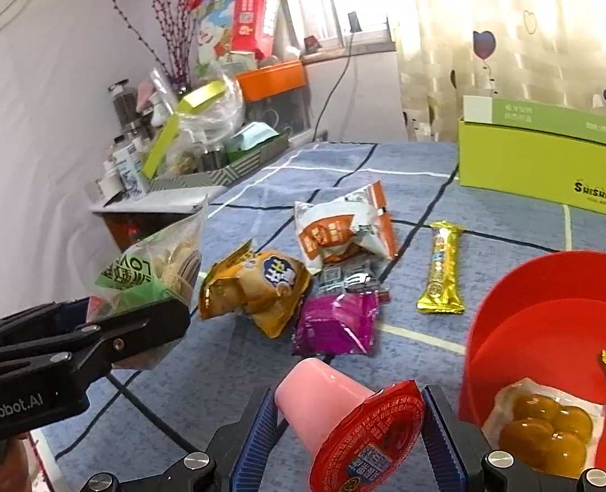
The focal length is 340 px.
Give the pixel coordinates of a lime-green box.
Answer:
(558, 171)

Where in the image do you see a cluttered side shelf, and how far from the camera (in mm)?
(180, 167), 752 mm

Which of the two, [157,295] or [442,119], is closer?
[157,295]

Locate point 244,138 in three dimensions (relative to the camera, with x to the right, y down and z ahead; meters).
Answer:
(-0.137, -0.249, 0.749)

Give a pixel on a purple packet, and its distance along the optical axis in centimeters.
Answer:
(339, 323), 23.0 centimeters

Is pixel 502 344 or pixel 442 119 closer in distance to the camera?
pixel 502 344

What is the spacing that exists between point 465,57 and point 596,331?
0.63m

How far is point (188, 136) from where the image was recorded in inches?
27.12

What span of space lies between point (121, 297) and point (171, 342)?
0.04 metres

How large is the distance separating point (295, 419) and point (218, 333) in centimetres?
21.5

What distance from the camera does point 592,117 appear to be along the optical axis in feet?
0.90

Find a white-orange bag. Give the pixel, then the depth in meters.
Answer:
(342, 230), 0.294 meters

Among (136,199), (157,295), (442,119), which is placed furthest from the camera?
(136,199)

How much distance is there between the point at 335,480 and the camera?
0.268 feet

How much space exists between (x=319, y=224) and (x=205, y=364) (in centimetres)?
15.6

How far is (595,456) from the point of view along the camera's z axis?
103mm

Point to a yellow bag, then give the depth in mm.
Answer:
[258,288], 263 mm

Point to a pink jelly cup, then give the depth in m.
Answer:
(347, 432), 0.078 m

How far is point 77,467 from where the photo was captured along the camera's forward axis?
19.9cm

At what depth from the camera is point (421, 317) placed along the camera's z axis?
254 mm

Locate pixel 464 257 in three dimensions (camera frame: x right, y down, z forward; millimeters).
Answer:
(154, 8, 302)

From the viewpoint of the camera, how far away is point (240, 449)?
7.7 centimetres

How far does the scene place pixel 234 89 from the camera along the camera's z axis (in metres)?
0.71
